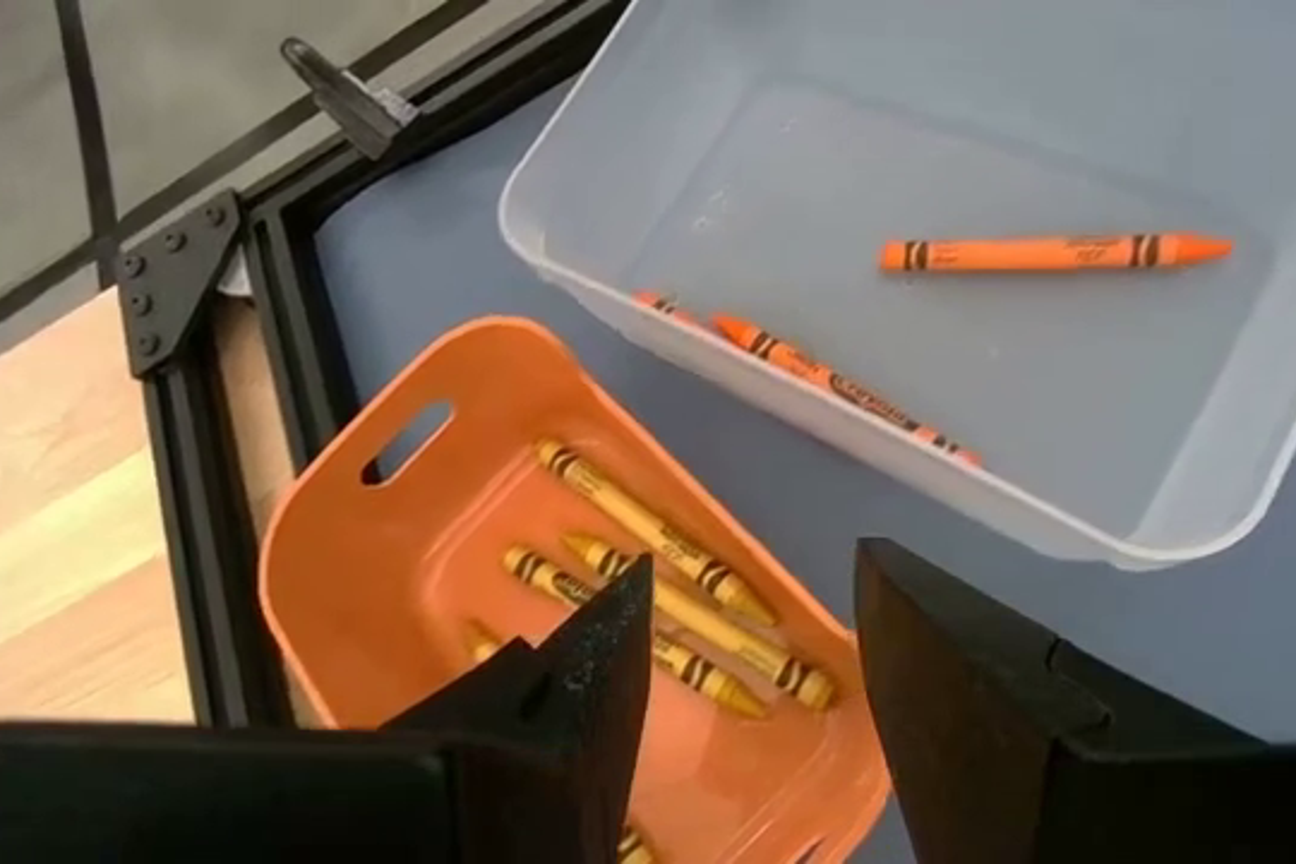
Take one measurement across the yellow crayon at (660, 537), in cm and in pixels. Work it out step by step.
Real size: about 9.4 cm
Endpoints: (536, 444), (774, 623)
Size in the image = sqrt((774 - 536)^2 + (623 - 444)^2) = 298 px
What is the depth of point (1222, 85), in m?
0.198
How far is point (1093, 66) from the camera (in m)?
0.224
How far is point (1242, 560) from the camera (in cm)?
19.3
